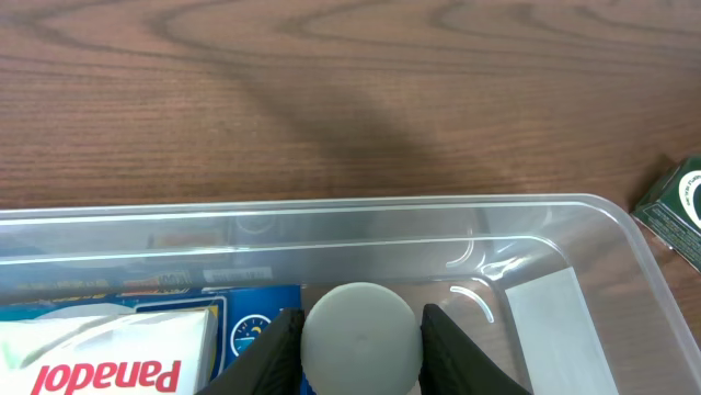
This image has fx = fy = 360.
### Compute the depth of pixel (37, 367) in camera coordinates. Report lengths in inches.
5.1 in.

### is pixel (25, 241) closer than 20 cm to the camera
yes

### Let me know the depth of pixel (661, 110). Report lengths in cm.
Its depth is about 31.3 cm.

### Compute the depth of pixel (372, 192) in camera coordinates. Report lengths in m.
Around 0.241 m.

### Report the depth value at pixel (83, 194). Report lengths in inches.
Close to 8.5 in.

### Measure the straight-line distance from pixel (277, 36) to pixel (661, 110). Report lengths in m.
Roughly 0.341 m in a straight line.

